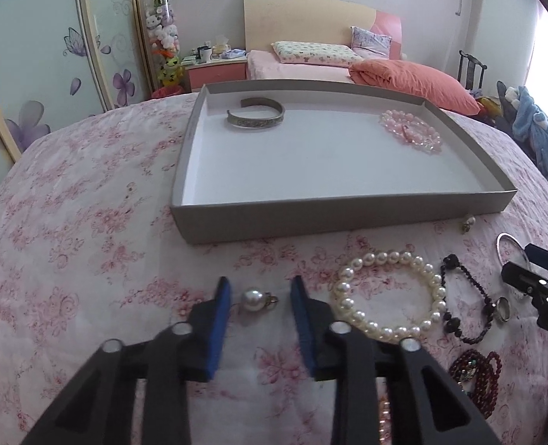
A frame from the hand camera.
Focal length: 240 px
camera depth of the point at (344,353): 6.3cm
distance the point at (460,189) to the point at (83,193): 38.2cm
distance camera to the point at (221,413): 8.4cm
lens-to-point at (83,193) distance: 17.3cm
camera-to-point at (460,189) distance: 19.4cm
depth at the point at (446,274): 13.5cm
the point at (348,153) distance from lens: 21.1cm
